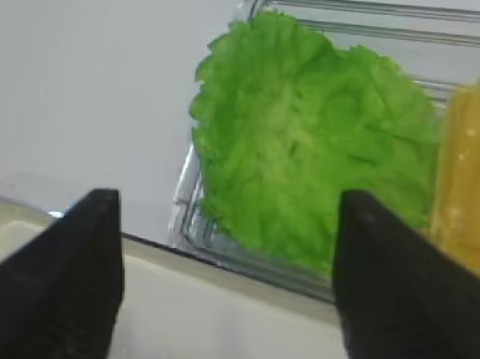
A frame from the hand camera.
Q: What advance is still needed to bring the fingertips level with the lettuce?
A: 18.3 centimeters
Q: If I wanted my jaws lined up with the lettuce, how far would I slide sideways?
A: right: 4.0 centimeters
